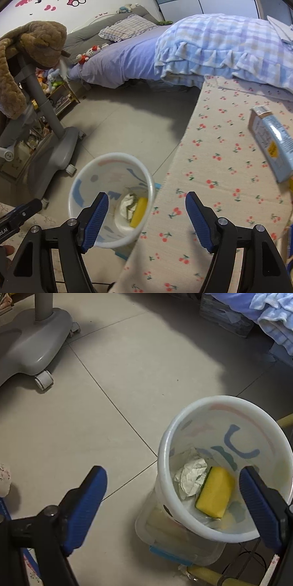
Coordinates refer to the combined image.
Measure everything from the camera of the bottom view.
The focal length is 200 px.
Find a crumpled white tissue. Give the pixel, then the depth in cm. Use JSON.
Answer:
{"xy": [190, 473], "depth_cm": 34.5}

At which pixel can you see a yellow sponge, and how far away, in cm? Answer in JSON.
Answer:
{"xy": [215, 496], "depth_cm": 33.6}

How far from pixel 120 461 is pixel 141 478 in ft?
0.23

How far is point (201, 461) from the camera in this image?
1.137 feet

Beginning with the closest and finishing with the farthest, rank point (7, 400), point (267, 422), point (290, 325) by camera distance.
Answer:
1. point (267, 422)
2. point (290, 325)
3. point (7, 400)

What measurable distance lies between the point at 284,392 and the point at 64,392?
833mm

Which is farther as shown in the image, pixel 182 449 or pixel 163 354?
pixel 163 354

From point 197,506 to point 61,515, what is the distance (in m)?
0.30

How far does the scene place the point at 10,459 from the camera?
1.688ft

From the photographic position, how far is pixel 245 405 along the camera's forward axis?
0.821ft

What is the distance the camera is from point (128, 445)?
554 mm

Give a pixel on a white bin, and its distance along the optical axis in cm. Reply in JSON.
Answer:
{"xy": [227, 407], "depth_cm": 25.9}

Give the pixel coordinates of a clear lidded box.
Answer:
(181, 542)

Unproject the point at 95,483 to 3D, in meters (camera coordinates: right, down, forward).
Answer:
(-0.027, 0.023, 0.103)

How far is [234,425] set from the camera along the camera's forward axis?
0.29 m

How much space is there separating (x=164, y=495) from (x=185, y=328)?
2.672 ft

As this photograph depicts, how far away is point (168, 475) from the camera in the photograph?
20.5 centimetres

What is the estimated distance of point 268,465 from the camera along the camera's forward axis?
265 mm

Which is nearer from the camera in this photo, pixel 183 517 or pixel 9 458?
pixel 183 517

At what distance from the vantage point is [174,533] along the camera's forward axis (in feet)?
1.15

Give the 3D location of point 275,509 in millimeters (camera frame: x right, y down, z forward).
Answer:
(54, 32, 71)
